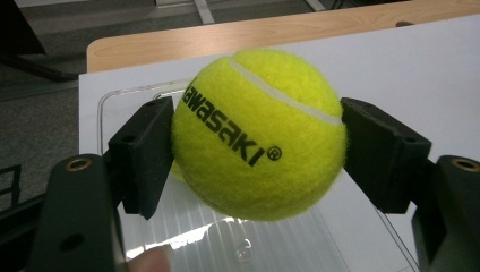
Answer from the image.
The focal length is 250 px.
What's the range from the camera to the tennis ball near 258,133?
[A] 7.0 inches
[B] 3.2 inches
[B]
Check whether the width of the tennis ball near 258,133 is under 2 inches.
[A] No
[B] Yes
[A]
